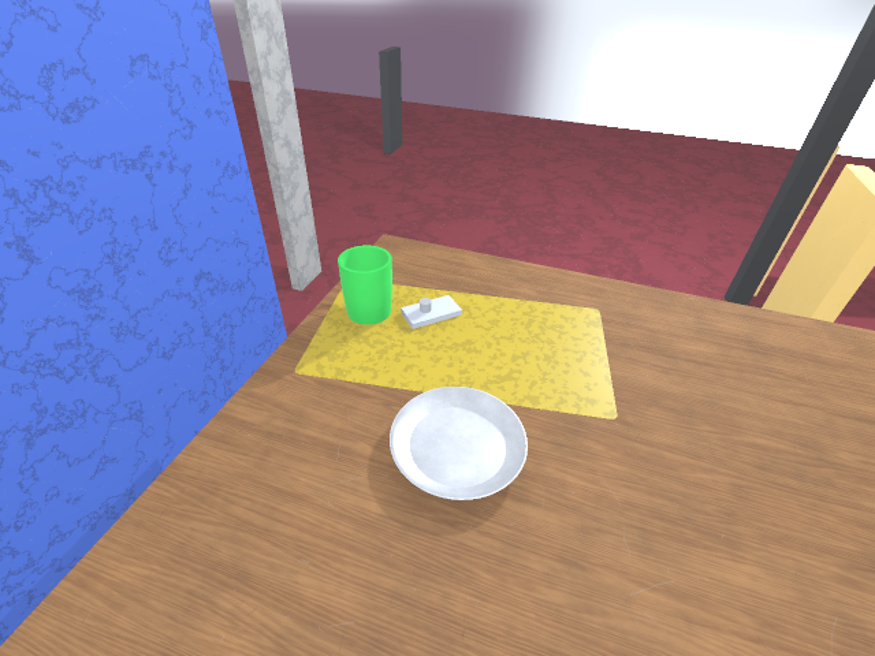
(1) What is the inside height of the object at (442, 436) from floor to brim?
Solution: Approx. 0.6 inches.
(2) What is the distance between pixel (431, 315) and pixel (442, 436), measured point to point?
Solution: Approx. 9.4 inches.
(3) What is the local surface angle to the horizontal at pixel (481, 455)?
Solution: Approx. 0 deg.
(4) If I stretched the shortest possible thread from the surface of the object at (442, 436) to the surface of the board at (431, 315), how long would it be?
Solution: Approx. 5.9 inches.
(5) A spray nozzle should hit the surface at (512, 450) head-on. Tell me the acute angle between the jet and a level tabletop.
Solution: Approx. 66 deg.
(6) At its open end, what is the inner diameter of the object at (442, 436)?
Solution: Approx. 6.4 inches.
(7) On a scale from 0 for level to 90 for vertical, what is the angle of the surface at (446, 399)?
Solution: Approx. 28 deg.
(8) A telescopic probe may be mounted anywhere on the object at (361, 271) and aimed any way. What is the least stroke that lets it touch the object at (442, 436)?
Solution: Approx. 7.1 inches.
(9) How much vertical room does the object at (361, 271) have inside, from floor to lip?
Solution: Approx. 3.8 inches.
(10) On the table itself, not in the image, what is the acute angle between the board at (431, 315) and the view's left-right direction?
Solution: Approx. 27 deg.
